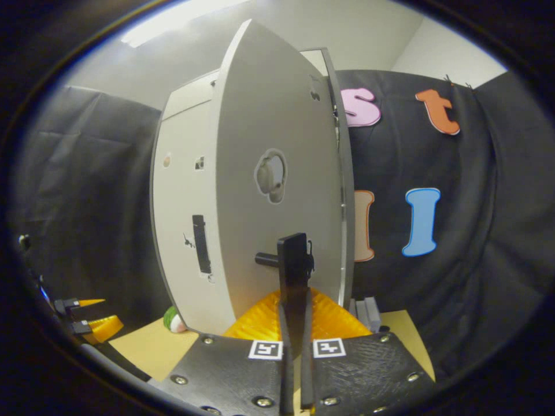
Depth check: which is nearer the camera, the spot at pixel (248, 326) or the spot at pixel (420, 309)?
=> The spot at pixel (248, 326).
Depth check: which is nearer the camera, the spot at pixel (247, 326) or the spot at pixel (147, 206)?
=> The spot at pixel (247, 326).
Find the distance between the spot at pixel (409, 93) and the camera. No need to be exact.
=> 44 cm.
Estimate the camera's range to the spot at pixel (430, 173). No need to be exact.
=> 45 cm.
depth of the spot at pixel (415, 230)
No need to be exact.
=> 50 cm.
